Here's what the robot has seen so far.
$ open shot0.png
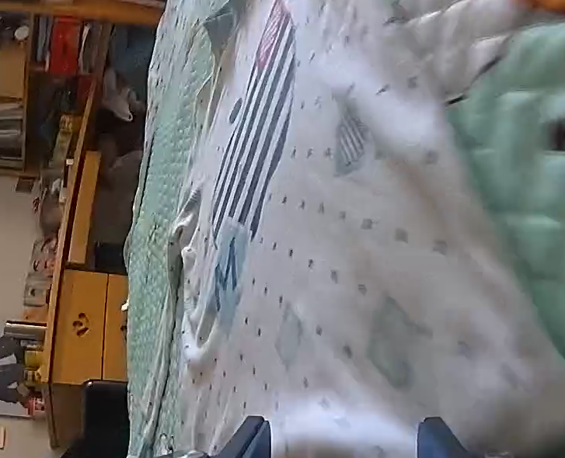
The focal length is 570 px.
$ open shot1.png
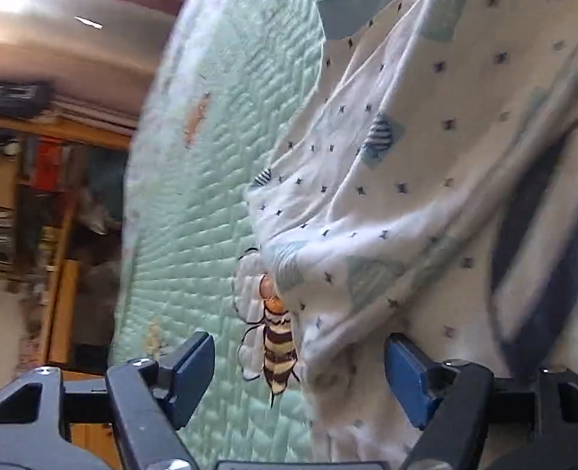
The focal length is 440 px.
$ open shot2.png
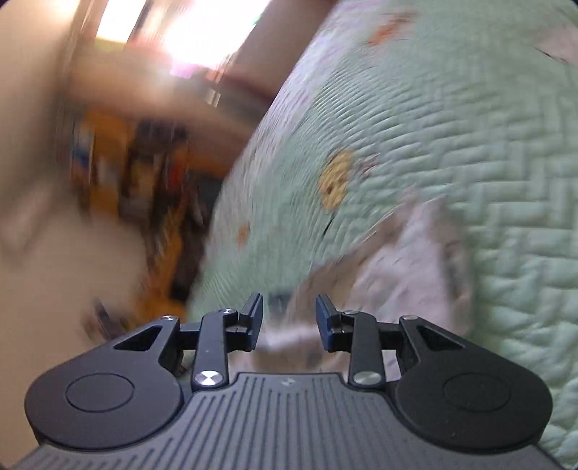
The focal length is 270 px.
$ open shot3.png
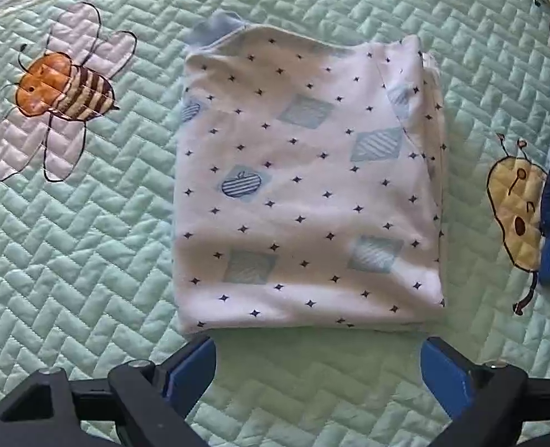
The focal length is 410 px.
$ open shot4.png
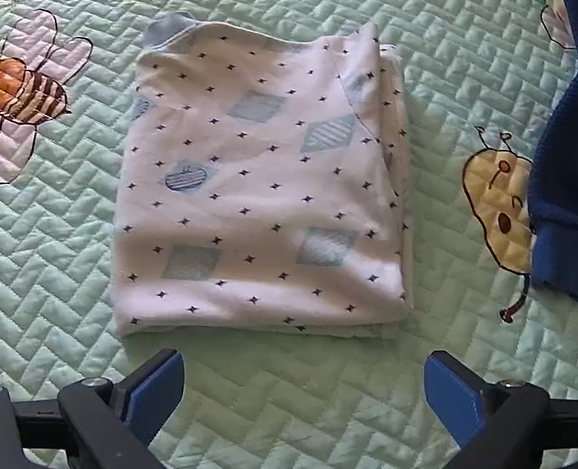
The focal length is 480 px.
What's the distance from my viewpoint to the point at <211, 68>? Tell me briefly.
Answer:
316 millimeters.
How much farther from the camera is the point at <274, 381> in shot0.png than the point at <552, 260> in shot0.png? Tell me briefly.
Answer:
155 millimeters.
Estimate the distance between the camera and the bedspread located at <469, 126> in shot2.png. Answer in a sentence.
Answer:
The bedspread located at <469, 126> in shot2.png sits about 152 millimeters away.
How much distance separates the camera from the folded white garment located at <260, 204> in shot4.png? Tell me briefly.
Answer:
Its depth is about 277 millimeters.
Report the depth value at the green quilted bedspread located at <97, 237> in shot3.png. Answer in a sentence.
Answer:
The green quilted bedspread located at <97, 237> in shot3.png sits about 282 millimeters away.
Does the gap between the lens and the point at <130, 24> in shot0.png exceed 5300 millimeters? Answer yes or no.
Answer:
No
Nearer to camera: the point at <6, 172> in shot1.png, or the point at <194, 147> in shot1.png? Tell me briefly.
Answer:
The point at <194, 147> in shot1.png is closer.
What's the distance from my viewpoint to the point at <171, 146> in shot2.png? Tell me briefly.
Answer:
Maybe 1907 millimeters.
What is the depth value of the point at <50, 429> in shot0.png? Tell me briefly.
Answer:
It's 1884 millimeters away.
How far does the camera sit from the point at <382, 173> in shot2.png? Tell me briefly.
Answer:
Approximately 234 millimeters.
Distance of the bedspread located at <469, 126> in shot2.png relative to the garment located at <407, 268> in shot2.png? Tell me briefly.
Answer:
My estimate is 113 millimeters.
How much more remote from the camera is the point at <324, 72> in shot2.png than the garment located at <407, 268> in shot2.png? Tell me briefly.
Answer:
The gap is 411 millimeters.
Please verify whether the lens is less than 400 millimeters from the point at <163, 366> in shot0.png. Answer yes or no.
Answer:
No
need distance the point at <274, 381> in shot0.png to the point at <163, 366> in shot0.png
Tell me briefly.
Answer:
Estimated: 395 millimeters.
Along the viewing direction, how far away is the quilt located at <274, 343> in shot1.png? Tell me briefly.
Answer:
About 267 millimeters from the camera.
